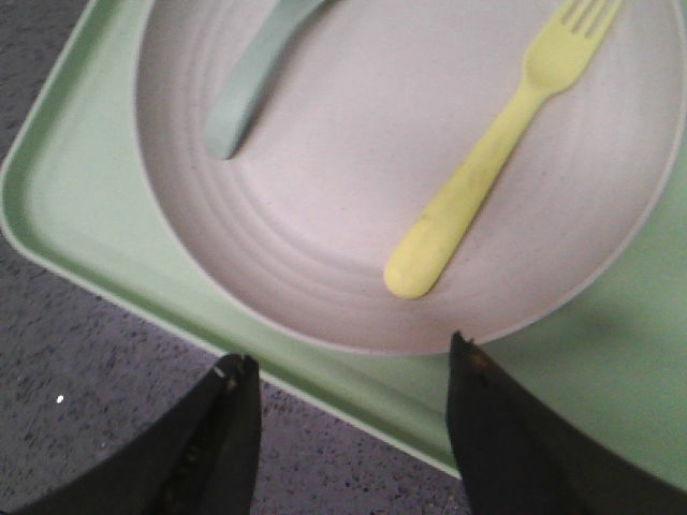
**Question:** How far left or right should I steer the arm to line up with the fork at (559, 54)? No need to be exact. Write numbers in words.
**Answer:** Right: ninety-three millimetres

**Question:** I'd like the distance from the camera to the fork at (559, 54). No need to be exact. Write numbers in words.
**Answer:** Two hundred thirty-five millimetres

**Question:** To aim at the fork at (559, 54), must I shift up or down in what my camera sees?
**Answer:** Up

